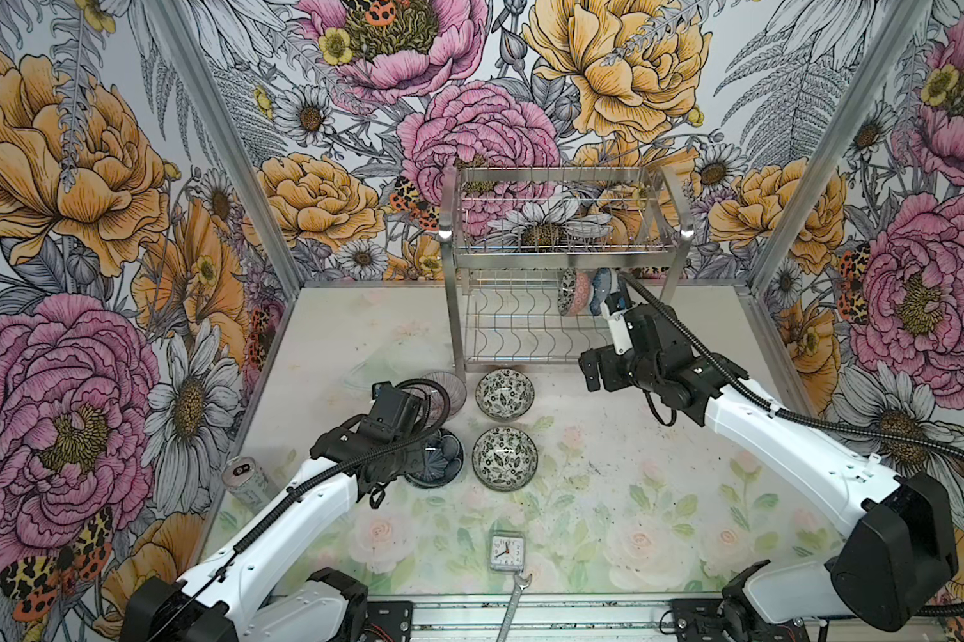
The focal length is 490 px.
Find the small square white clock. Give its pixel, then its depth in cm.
(508, 546), 81.3 cm
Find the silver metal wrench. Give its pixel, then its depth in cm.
(519, 585), 79.0 cm
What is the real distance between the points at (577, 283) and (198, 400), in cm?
76.6
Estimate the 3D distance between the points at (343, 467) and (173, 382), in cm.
47.3
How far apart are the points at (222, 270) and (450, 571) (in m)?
0.709
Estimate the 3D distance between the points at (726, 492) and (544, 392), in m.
0.389
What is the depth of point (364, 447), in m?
0.582
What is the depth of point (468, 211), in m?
1.105
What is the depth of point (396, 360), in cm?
108.1
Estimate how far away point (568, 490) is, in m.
0.897
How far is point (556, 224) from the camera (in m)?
1.139
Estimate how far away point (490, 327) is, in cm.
108.7
